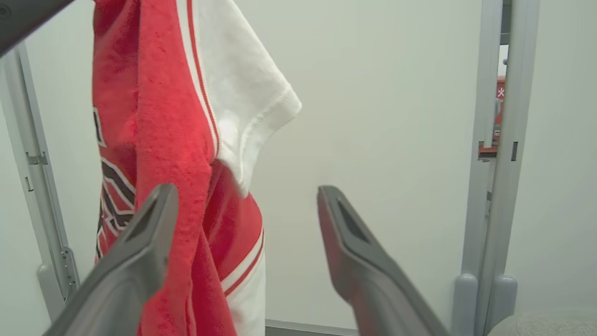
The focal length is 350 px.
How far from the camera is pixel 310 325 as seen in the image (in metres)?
0.821

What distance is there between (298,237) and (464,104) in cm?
40.1

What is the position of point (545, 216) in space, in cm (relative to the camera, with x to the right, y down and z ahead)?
(43.4, 8.6, 69.7)

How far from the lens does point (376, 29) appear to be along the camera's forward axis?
649mm

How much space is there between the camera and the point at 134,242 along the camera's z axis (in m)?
0.082

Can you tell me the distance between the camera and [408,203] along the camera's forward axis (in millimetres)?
722

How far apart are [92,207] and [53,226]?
0.126 meters

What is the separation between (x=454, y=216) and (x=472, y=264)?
0.104m

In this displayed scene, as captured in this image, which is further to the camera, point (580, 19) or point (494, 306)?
point (494, 306)

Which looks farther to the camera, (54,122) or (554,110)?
(54,122)

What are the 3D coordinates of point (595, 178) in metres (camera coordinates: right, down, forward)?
(0.499, 0.018, 0.671)

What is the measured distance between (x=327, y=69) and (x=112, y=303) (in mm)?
651

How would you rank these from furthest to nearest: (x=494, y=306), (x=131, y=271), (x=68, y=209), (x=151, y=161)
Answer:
(x=68, y=209) → (x=494, y=306) → (x=151, y=161) → (x=131, y=271)

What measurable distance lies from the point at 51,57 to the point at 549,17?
0.966 meters

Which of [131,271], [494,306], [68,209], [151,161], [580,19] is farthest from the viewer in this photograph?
[68,209]

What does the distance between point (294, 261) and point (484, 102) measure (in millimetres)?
472

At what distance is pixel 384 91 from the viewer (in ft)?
2.214

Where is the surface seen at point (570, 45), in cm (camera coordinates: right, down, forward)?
(43.0, -19.6, 62.5)

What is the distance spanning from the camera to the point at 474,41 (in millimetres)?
640

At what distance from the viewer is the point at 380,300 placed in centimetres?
7.4

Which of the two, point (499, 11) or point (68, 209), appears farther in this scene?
point (68, 209)

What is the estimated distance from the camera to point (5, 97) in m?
0.642

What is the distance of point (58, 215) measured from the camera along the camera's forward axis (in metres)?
0.822
